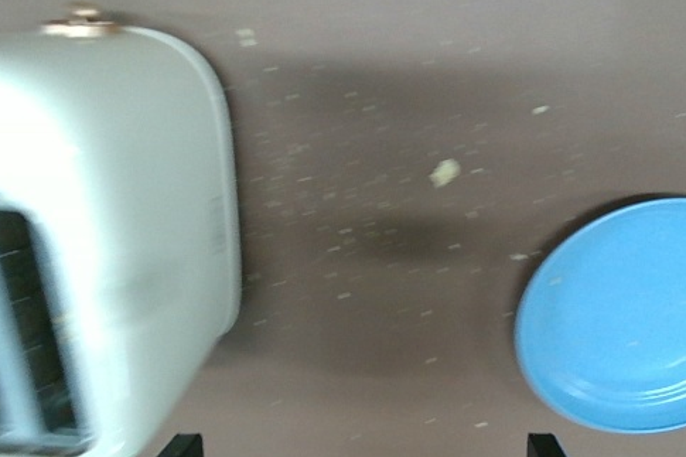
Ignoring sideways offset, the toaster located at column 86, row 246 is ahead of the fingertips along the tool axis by 7.5 centimetres.
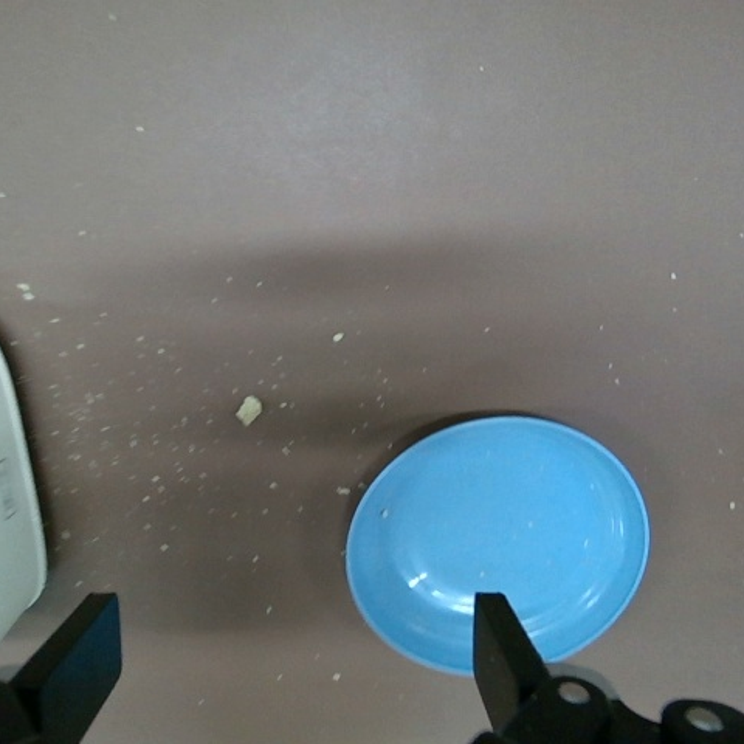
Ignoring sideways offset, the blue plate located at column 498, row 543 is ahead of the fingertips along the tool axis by 24.3 centimetres.
